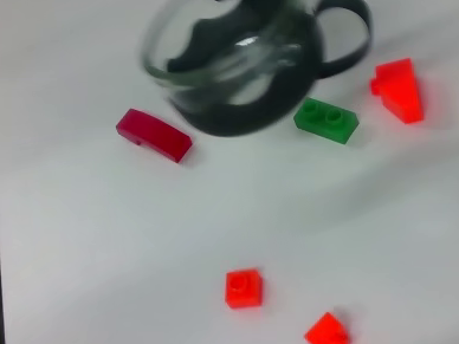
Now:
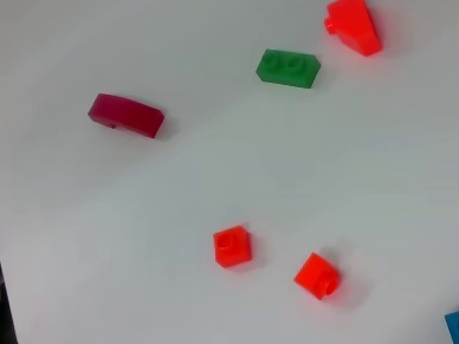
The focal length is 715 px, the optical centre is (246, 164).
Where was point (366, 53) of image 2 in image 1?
[406, 121]
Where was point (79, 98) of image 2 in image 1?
[108, 110]
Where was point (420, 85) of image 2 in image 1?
[457, 163]
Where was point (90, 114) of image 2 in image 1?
[117, 127]
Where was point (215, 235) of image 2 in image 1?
[229, 275]
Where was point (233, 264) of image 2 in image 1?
[242, 306]
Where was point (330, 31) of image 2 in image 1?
[374, 92]
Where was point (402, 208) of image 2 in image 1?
[422, 283]
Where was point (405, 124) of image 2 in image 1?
[436, 199]
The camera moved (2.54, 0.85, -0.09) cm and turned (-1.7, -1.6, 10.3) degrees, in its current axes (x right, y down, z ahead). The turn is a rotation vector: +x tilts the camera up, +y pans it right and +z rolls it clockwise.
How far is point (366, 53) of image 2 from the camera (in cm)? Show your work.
Same point in image 1: (406, 121)
Lens distortion: small
With the camera's turn undone = (406, 121) rotated by (1.7, 1.6, -10.3) degrees = (415, 69)
Disparity in x = 415 - 366 = 49 px
Pixels from centre = 415 - 246 = 169 px
Depth = (focal length · move right - pixels from centre · move ahead) / disparity = (715 · 2.54 - 169 · (-0.09)) / 49 = (1816.1 - (-15.21)) / 49 = 1831.31 / 49 = 37.4 cm
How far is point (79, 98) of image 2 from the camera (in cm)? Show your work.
Same point in image 1: (108, 110)
Lens distortion: small
With the camera's turn undone = (108, 110) rotated by (1.7, 1.6, -10.3) degrees = (119, 113)
Disparity in x = 119 - 79 = 40 px
Pixels from centre = 119 - 246 = -127 px
Depth = (focal length · move right - pixels from centre · move ahead) / disparity = (715 · 2.54 - (-127) · (-0.09)) / 40 = (1816.1 - 11.43) / 40 = 1804.67 / 40 = 45.1 cm
